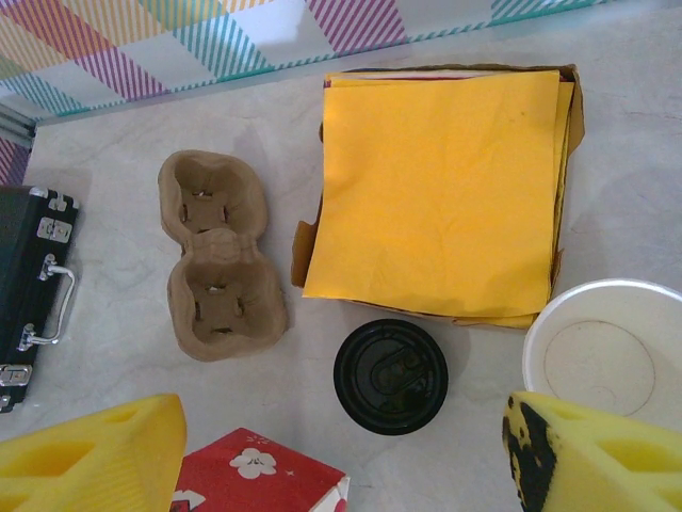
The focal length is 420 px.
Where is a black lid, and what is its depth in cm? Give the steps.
Pixel: (389, 367)
Opposite edges: (390, 319), (390, 434)
Span in pixels = 434 − 319 = 115 px
Physical span ≈ 8.9 cm
Depth = focal length × physical span ÷ span in pixels = 420 × 8.9 ÷ 115 = 32.5 cm
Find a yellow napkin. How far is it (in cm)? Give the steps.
Pixel: (437, 221)
Opposite edges: (424, 312), (447, 81)
Span in pixels = √((447 − 424)² + (312 − 81)²) = 232 px
Physical span ≈ 19.3 cm
Depth = focal length × physical span ÷ span in pixels = 420 × 19.3 ÷ 232 = 34.9 cm
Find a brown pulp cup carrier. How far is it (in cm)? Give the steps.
Pixel: (228, 314)
Opposite edges: (198, 150), (236, 357)
Span in pixels = √((236 − 198)² + (357 − 150)²) = 210 px
Physical span ≈ 21.3 cm
Depth = focal length × physical span ÷ span in pixels = 420 × 21.3 ÷ 210 = 42.6 cm
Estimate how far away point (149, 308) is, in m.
0.511
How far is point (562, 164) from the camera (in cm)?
33.2
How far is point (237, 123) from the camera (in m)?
0.518
